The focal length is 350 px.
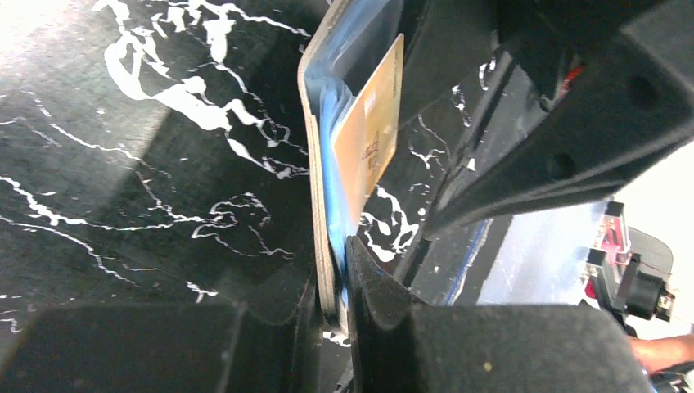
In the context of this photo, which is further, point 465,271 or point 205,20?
point 465,271

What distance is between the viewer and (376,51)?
133mm

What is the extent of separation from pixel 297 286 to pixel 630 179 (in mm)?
116

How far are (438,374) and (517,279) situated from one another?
0.467 m

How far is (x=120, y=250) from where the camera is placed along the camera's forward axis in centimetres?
13.9

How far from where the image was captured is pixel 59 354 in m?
0.031

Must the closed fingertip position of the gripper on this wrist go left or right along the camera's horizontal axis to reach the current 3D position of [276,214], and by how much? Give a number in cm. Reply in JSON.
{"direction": "left", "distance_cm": 3.1}

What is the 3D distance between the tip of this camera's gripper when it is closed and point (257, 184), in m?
0.052

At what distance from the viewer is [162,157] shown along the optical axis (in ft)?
0.468

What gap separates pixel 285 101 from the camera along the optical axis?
175mm

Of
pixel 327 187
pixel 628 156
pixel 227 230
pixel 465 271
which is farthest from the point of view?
pixel 465 271

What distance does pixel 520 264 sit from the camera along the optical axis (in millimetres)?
437

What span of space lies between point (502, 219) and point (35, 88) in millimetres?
375

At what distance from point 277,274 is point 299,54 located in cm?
12.1

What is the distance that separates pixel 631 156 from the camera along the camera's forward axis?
85 mm

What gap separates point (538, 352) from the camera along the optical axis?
0.102 feet

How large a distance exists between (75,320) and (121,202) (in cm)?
12.0

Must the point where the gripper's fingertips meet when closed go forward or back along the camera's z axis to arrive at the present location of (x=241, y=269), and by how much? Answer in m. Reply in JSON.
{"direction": "forward", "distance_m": 0.028}

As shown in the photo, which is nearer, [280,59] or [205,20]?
[205,20]

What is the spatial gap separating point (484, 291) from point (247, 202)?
0.300m

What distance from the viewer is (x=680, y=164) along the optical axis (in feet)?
6.130

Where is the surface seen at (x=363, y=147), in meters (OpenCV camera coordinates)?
(0.009, -0.021, 0.142)

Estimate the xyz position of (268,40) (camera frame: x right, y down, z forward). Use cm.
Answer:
(-3.4, -7.4, 16.3)

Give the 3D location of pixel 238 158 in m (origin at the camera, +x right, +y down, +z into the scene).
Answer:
(-0.048, -0.019, 0.165)

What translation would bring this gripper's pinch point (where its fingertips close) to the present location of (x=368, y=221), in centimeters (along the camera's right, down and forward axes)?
(2.1, -0.4, 8.3)

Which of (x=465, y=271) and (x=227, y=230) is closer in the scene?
(x=227, y=230)

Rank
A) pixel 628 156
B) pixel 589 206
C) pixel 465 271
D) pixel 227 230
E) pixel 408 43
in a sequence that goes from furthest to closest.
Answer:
pixel 589 206
pixel 465 271
pixel 227 230
pixel 408 43
pixel 628 156
